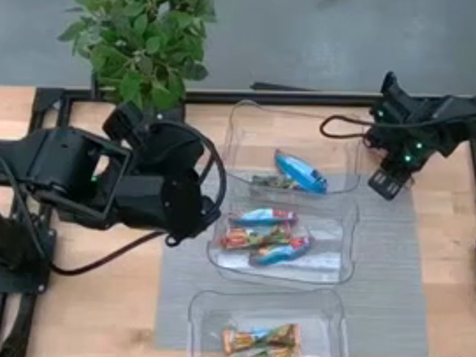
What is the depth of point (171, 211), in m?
0.545
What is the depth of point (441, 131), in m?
0.869
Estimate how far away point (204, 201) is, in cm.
66.2
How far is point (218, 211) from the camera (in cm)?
66.6
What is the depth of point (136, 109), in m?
0.669
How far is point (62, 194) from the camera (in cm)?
53.2
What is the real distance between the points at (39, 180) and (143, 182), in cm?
9.4
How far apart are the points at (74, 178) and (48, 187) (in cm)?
2.5
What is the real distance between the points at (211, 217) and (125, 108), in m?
0.165
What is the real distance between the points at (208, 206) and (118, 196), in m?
0.133
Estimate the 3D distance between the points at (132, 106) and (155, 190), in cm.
18.2
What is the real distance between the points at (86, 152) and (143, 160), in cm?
9.4
